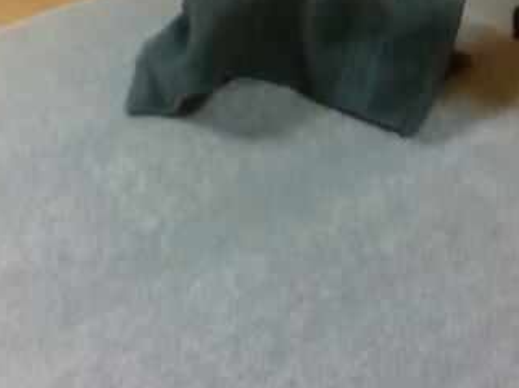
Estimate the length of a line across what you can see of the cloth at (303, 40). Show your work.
Actual size ≈ 19.0 cm
Endpoints: (164, 30), (452, 52)
Size in the image = √((452 − 164)² + (52 − 30)²) = 289 px
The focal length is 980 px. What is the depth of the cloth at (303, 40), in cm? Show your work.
Distance = focal length × actual size / size in the image = 980 × 19.0 / 289 = 64.4 cm
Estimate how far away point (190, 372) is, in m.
0.494
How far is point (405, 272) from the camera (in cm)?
55.7
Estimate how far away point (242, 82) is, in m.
0.653
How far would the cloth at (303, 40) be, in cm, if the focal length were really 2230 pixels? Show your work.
Distance = focal length × actual size / size in the image = 2230 × 19.0 / 289 = 146.6 cm
